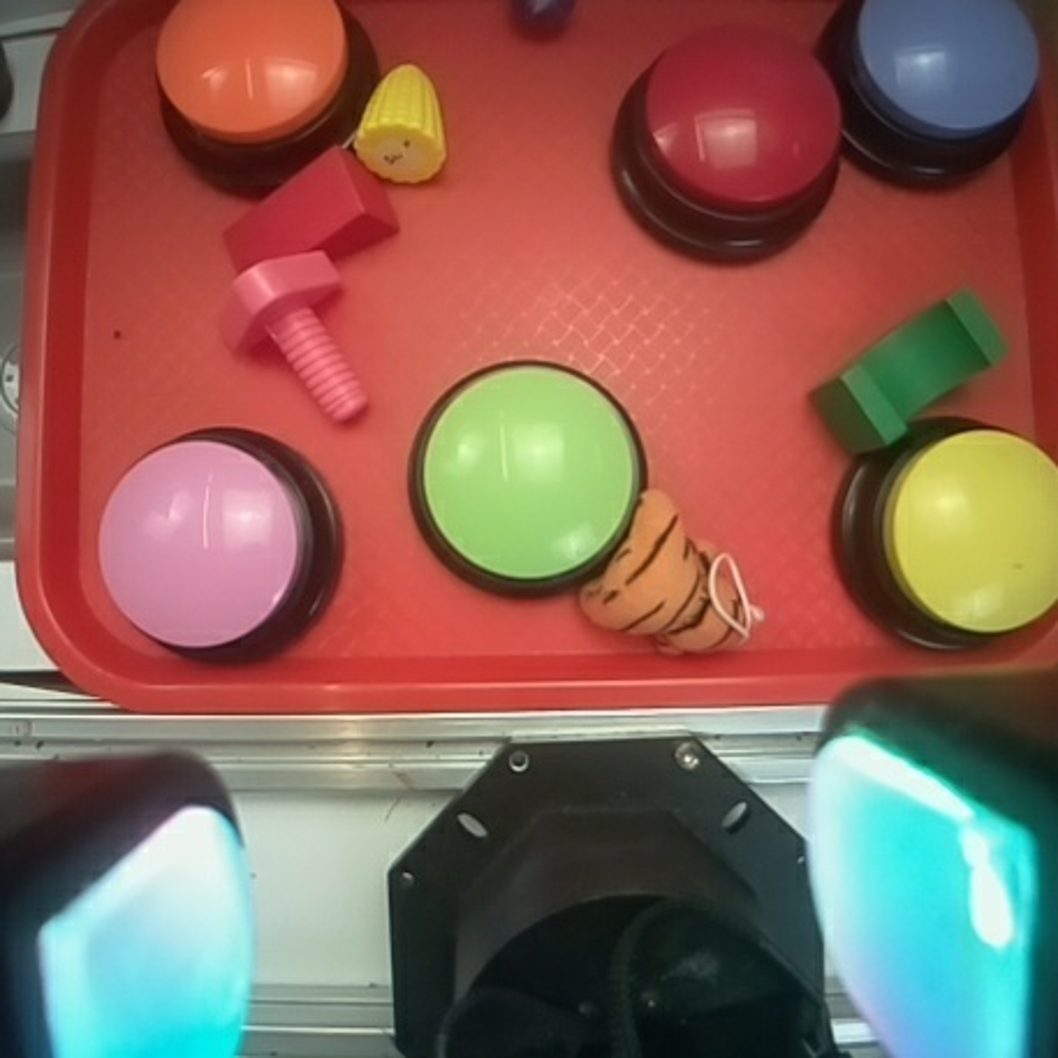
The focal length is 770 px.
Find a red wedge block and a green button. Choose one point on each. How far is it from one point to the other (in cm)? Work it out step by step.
Red wedge block: at (311, 209), depth ≈ 28.0 cm
Green button: at (529, 471), depth ≈ 25.8 cm
Offset across the image ≈ 12.8 cm
Depth offset = 28.0 - 25.8 = 2.2 cm
Total distance = √(offset across the image² + depth offset²) = √(12.8² + 2.2²) = 13.0 cm
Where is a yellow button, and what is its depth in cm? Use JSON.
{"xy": [985, 531], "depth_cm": 26.0}
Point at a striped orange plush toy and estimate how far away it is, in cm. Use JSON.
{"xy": [663, 579], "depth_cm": 25.3}
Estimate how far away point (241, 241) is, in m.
0.290
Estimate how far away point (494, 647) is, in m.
0.289
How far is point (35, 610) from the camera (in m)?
0.278
